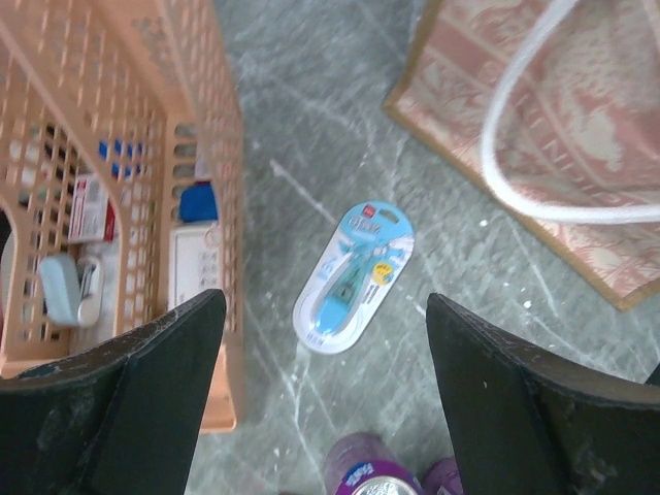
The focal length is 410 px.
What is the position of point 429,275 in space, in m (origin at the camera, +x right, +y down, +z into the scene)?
(0.103, 0.026, 0.415)

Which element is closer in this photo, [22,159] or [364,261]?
[22,159]

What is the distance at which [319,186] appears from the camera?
1.421 feet

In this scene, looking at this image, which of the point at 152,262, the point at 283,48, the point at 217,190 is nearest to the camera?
the point at 217,190

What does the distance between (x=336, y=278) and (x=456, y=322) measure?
0.291m

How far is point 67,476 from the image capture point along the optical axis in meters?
0.065

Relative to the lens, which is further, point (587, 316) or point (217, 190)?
point (587, 316)

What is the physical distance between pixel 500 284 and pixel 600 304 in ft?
0.353

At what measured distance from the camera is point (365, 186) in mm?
435

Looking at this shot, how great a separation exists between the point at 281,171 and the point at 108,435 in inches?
14.94

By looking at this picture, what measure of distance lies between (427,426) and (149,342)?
0.348m

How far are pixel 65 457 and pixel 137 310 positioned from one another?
1.004 feet

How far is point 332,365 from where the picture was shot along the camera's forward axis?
38.9 centimetres

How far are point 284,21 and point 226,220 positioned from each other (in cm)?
28.5

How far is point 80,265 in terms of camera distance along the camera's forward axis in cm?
36.6

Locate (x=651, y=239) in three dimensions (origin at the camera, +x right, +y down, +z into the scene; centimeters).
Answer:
(30.1, -1.0, 37.3)

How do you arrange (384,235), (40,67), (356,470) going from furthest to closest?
(384,235) → (356,470) → (40,67)

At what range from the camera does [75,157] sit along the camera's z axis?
0.402 m

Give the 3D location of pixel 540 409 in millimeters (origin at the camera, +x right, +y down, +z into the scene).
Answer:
(38, 29, 72)

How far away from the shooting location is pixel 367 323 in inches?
15.68

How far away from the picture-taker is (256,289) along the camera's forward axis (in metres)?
0.403

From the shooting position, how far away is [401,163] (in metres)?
0.444

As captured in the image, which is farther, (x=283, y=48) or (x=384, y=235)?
(x=283, y=48)
